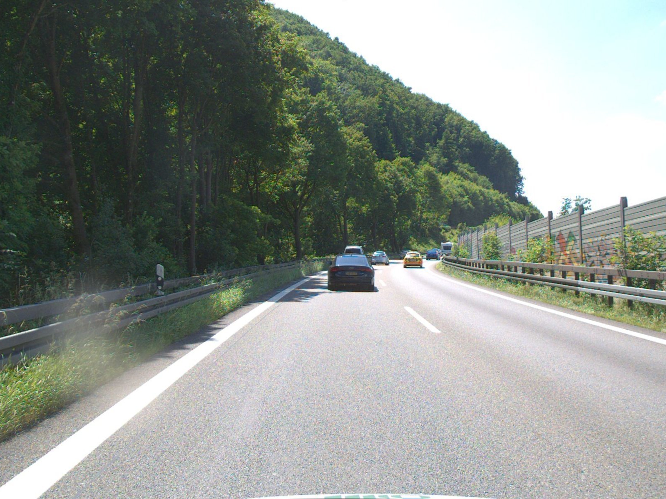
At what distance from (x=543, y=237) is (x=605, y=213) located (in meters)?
7.70

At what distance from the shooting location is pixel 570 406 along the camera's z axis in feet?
22.3

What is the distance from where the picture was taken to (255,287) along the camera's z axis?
21.9 meters

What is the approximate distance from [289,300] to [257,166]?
100ft

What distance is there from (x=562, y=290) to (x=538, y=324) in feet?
29.9

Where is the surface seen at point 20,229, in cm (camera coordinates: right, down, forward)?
(-683, -42, 1478)

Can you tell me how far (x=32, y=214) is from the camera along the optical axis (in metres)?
15.6

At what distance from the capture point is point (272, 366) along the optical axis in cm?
884

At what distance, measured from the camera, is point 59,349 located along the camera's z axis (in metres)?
7.67

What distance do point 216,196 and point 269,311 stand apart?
82.0 ft

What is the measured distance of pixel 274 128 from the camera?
41.4m

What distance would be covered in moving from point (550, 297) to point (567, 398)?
15.9 meters

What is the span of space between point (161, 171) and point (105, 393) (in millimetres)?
23342

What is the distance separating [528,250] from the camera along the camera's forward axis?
2895 cm

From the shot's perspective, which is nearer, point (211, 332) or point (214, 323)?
point (211, 332)

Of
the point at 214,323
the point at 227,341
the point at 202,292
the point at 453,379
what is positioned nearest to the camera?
the point at 453,379

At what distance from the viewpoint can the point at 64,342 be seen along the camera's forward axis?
739 cm

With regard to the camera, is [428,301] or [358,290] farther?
[358,290]

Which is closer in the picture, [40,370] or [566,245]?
[40,370]

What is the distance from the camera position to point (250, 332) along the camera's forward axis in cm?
1263

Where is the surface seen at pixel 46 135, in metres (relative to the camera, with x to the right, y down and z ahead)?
(-12.68, -4.82, 29.92)

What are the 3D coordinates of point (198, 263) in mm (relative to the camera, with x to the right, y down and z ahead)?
(-6085, 610, 30489)

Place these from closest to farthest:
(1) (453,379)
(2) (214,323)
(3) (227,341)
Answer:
(1) (453,379), (3) (227,341), (2) (214,323)
